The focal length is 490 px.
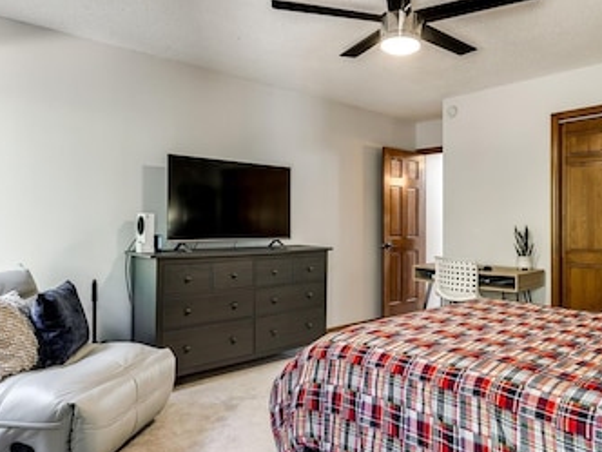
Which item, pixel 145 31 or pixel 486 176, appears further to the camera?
pixel 486 176

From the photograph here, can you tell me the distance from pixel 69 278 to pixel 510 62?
377 cm

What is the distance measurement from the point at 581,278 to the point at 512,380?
3.07 metres

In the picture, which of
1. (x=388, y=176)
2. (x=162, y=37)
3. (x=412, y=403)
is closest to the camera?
(x=412, y=403)

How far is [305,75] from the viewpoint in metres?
4.37

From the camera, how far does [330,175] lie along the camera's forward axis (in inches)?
207

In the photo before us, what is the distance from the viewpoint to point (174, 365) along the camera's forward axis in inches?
130

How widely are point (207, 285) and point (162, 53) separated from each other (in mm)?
1864

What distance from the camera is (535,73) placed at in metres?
4.12

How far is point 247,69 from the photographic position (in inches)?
170

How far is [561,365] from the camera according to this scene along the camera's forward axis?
1.58m

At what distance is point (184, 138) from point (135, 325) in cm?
155

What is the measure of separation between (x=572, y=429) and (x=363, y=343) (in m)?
0.85

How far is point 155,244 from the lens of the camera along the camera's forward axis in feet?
12.7

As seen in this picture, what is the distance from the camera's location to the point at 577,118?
3.99 meters

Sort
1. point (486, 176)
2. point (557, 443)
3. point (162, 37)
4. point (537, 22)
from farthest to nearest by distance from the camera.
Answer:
point (486, 176)
point (162, 37)
point (537, 22)
point (557, 443)

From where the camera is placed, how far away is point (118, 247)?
3.91 m

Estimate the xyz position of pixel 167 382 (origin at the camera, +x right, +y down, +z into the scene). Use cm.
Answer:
(-76, 91, 298)

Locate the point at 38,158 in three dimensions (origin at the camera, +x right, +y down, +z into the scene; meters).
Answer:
(-1.75, -0.46, 3.56)

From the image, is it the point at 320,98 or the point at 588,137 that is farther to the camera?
the point at 320,98

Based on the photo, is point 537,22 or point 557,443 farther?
point 537,22

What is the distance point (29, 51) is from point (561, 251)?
438 centimetres

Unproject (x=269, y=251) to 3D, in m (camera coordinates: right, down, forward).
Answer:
(-0.24, 0.21, 4.14)
